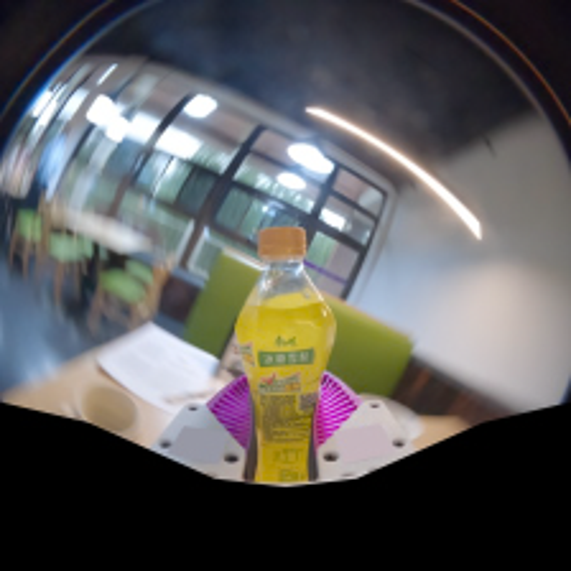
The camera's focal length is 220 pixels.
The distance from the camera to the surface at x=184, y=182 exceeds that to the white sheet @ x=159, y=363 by 1876 mm.
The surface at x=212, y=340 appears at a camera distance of 1095 mm.
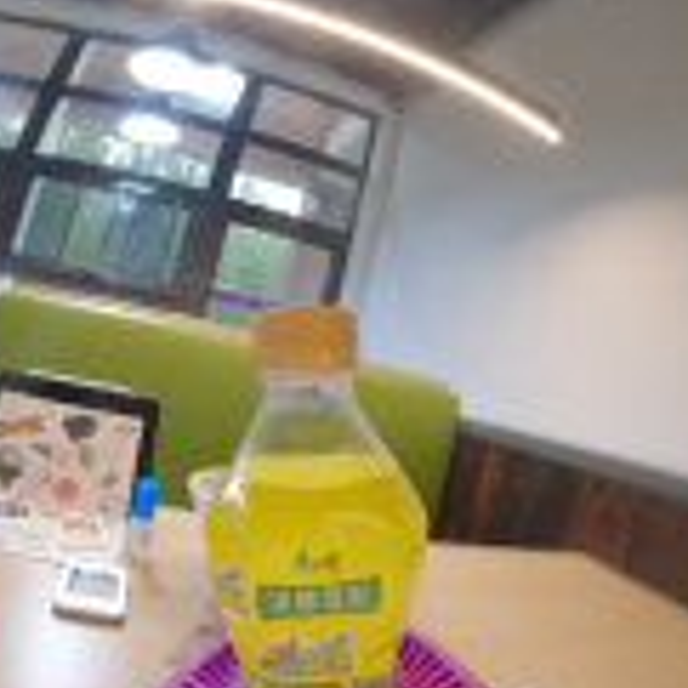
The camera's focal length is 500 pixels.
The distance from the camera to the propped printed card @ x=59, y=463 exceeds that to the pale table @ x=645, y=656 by 127 mm.
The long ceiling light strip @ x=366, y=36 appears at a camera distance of 1055 mm.
